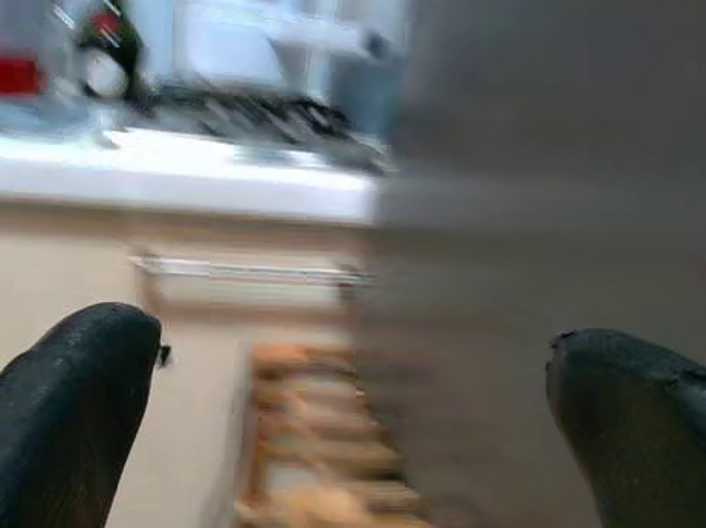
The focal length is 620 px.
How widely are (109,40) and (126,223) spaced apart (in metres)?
0.442

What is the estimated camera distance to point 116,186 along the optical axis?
491mm

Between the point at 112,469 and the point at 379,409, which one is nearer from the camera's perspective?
the point at 112,469

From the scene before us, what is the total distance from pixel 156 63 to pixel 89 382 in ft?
2.953

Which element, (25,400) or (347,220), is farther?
(347,220)

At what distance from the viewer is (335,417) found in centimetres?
49.1

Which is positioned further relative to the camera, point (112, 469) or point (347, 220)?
point (347, 220)

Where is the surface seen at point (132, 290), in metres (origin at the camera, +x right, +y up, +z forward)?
(-0.193, -0.023, 0.527)

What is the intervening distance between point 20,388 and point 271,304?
49.8 cm

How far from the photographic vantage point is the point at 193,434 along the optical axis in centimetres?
58.3

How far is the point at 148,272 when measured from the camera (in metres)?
0.522

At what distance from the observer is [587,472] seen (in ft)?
0.314

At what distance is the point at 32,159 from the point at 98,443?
467 mm

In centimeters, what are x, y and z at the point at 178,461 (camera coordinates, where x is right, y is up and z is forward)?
(-17.2, -19.4, 58.9)

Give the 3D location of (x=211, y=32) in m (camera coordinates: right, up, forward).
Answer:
(-0.178, 0.291, 0.775)

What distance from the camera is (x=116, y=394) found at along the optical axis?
82 mm

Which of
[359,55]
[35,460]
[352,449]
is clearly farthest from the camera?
[359,55]

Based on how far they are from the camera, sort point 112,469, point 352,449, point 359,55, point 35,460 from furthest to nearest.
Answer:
1. point 359,55
2. point 352,449
3. point 112,469
4. point 35,460

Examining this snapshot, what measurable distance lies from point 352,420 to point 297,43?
1.633ft

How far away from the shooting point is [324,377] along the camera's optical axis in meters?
0.547

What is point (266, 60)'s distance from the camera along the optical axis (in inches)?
31.43

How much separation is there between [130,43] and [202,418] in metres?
0.557

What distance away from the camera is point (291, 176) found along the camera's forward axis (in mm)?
521
